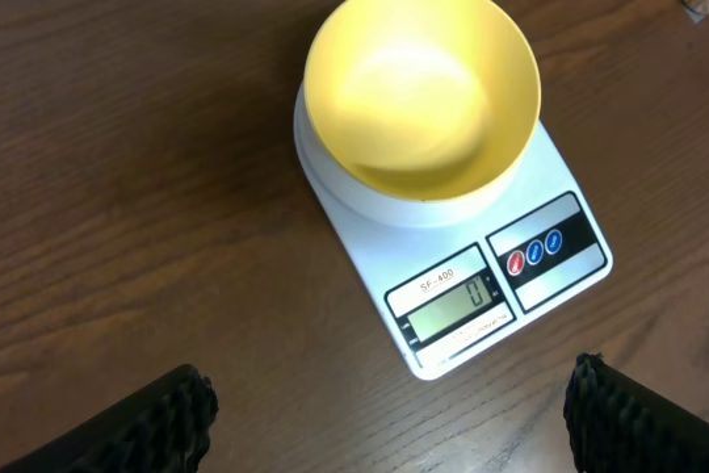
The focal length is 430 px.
Work out whether, in its camera frame, the gripper shifts up or down to point straight at the pale yellow bowl at (x=420, y=91).
=> Up
Whether the white scale at (x=498, y=268) is to the gripper's right. Yes or no?
=> Yes
I need the approach-axis distance from the fingertips to the pale yellow bowl at (x=420, y=91).
=> 0.197 m
Could you work out how far sideways the hand has to go to line up with the pale yellow bowl at (x=420, y=91)?
=> Right by 0.018 m
Where along the depth axis is the white scale at (x=498, y=268), counting from the camera?
=> 0.267 m
